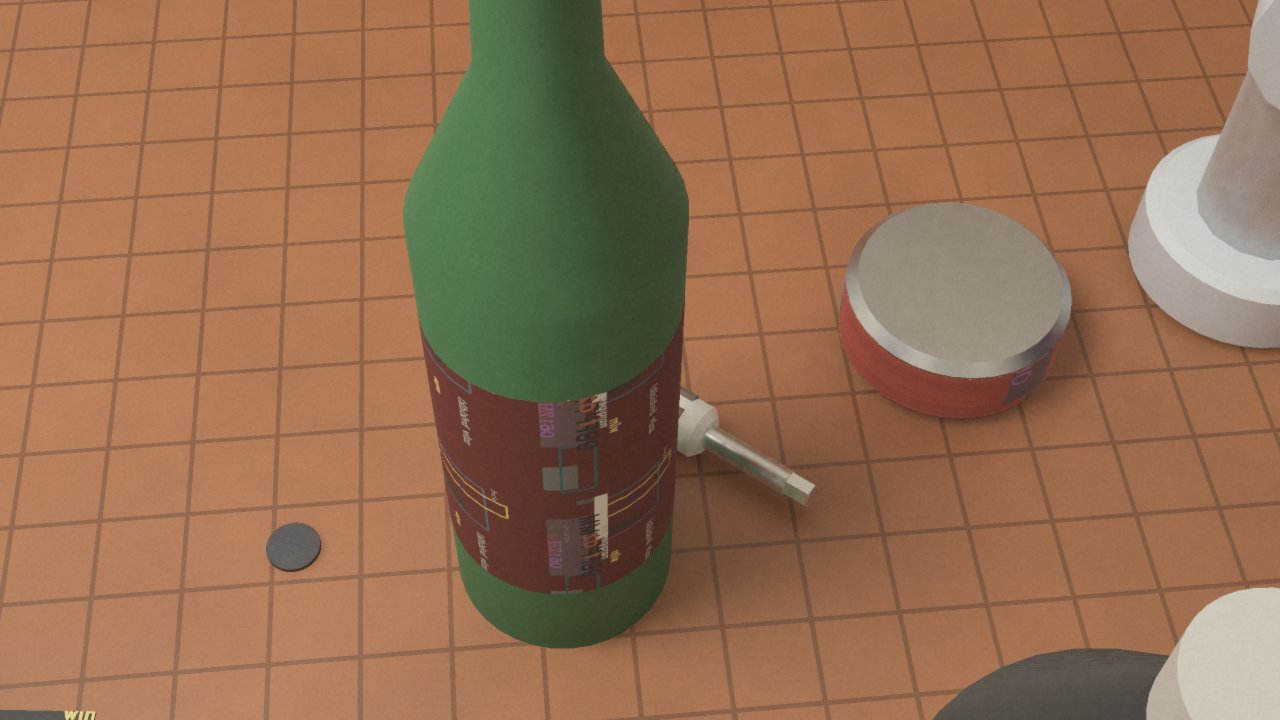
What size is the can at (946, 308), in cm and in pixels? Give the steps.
True size ≈ 8.2 cm
Endpoints: (846, 275), (1058, 346)
Size in the image = sqrt((1058 - 846)^2 + (346 - 275)^2) = 224 px
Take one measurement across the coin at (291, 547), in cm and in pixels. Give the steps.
True size ≈ 1.9 cm
Endpoints: (266, 547), (320, 547)
Size in the image = 320 - 266 = 54 px
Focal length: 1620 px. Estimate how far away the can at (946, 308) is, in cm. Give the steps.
Distance from the camera = focal length * true size / size in the image = 1620 * 8.2 / 224 = 59.3 cm
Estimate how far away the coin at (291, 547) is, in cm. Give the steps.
Distance from the camera = focal length * true size / size in the image = 1620 * 1.9 / 54 = 57.0 cm
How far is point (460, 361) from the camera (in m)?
0.436
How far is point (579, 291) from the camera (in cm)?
40.6
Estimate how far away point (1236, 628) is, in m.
0.222
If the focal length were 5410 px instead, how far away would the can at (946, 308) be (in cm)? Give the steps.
Distance from the camera = focal length * true size / size in the image = 5410 * 8.2 / 224 = 198.0 cm
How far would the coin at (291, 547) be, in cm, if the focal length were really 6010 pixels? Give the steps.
Distance from the camera = focal length * true size / size in the image = 6010 * 1.9 / 54 = 211.5 cm
